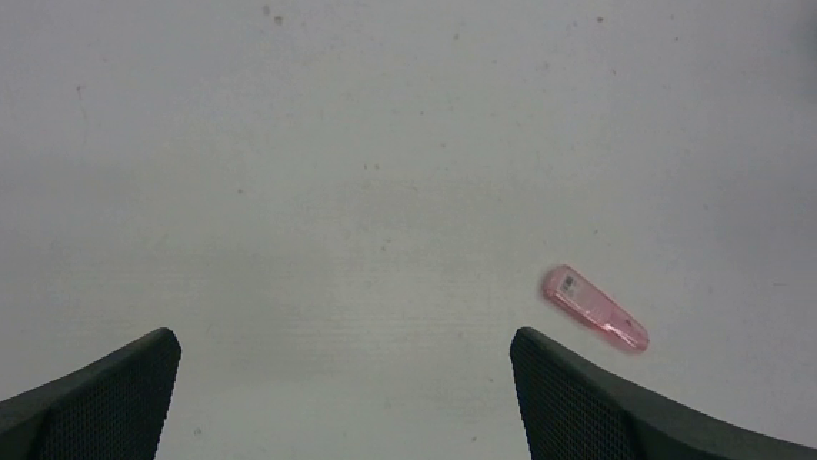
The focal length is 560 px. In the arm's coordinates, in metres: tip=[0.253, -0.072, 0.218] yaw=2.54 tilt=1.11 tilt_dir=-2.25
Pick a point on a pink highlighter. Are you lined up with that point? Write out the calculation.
Pink highlighter: pixel (567, 289)
Where the gripper would land, going straight down: (294, 399)
Offset right in the image ≈ 0.183 m
Offset up in the image ≈ 0.075 m
Image right, in the arm's axes = (cos(yaw), sin(yaw)) = (cos(2.54), sin(2.54)) = (-0.824, 0.566)
Image up, in the arm's axes = (-sin(yaw), cos(yaw)) = (-0.566, -0.824)
Move = offset right × image right + offset up × image up = 0.183 × (-0.824, 0.566) + 0.075 × (-0.566, -0.824) = (-0.193, 0.042) m
Target = tip + move = (0.253, -0.072) + (-0.193, 0.042) = (0.060, -0.030) m
Distance to move = √((-0.193)² + 0.042²) = 0.198 m
Lined up (within 0.02 m)? 0.198 ≥ 0.02, so no
